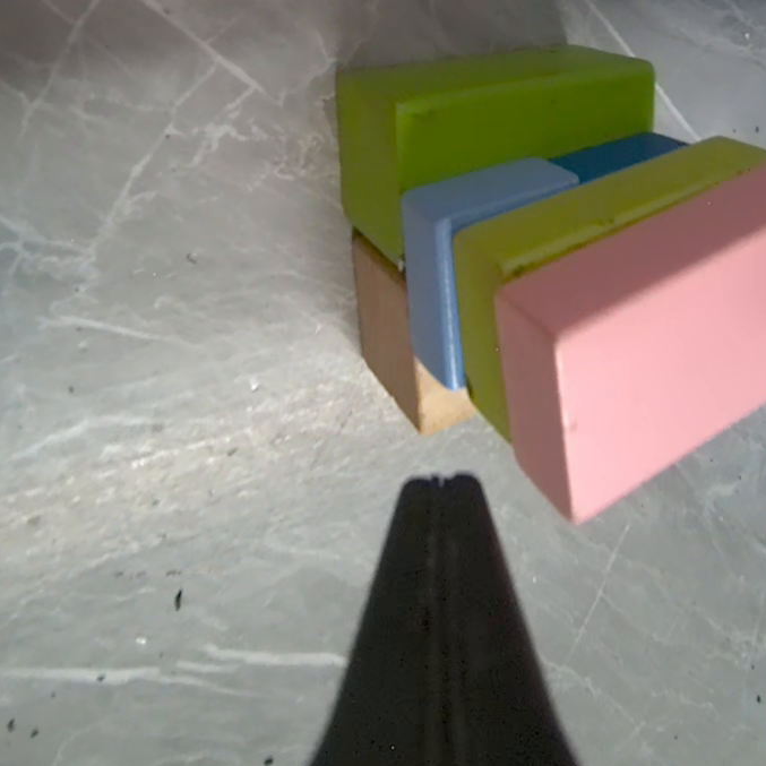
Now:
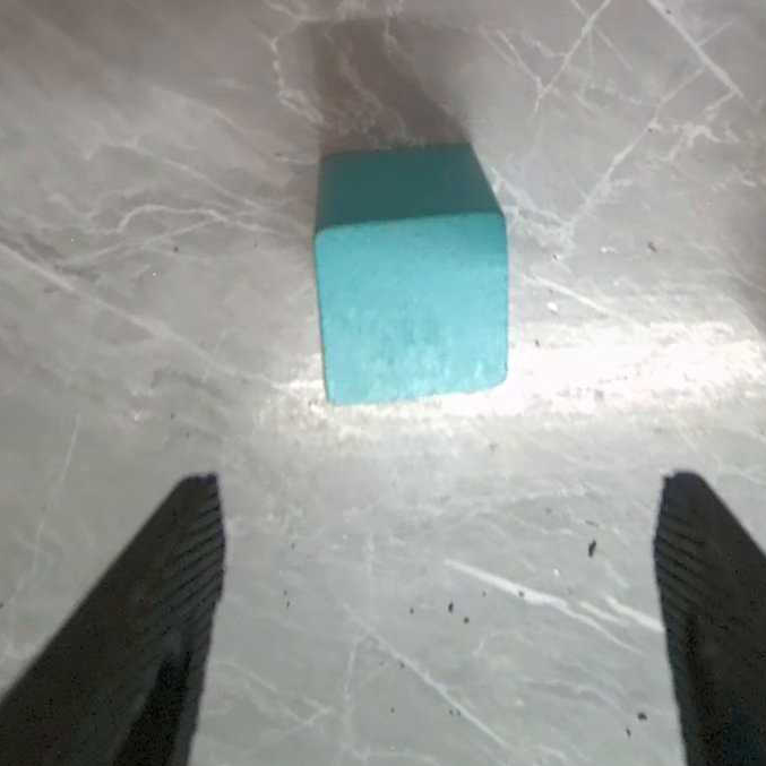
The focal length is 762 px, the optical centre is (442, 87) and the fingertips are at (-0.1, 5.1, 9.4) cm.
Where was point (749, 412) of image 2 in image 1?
[326, 407]
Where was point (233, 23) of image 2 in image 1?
out of view
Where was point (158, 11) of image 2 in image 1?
out of view
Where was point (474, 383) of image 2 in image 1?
out of view
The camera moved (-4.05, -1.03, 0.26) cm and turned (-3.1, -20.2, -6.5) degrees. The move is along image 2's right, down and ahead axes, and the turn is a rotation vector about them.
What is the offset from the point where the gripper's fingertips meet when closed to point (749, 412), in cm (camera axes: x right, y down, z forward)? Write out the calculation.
In image 1: (326, 407)
Lens distortion: small
Without the rotation = (326, 407) rotated by (3.1, 20.2, 6.5) degrees = (564, 360)
Parallax in x = 564 - 749 = -185 px
Pixels from centre = 564 - 442 = 122 px
Depth = (focal length · move right - pixels from centre · move ahead) / parallax = (762 · (-4.05) - 122 · 0.26) / (-185) = (-3086.1 - 31.72) / (-185) = -3117.82 / (-185) = 16.9 cm
Right of the camera ≈ 6.9 cm
Down from the camera ≈ 6.8 cm
Offset = (right, down, depth) - fingertips = (6.9, 6.8, 16.9) - (-0.1, 5.1, 9.4) = (7.0, 1.7, 7.5) cm
Between the fingers? no
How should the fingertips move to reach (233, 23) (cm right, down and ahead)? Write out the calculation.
In image 1: out of view, so can't triangulate
Estimated depth ≈ 13.6 cm
Right of the camera = (x - centre x) · depth / focal length = (233 - 442) · 13.6 / 762 = -3.7 cm
Down from the camera = (y - centre y) · depth / focal length = (23 - 87) · 13.6 / 762 = -1.1 cm
Offset = (right, down, depth) - fingertips = (-3.7, -1.1, 13.6) - (-0.1, 5.1, 9.4) = (-3.6, -6.2, 4.2) cm
Between the fingers? no
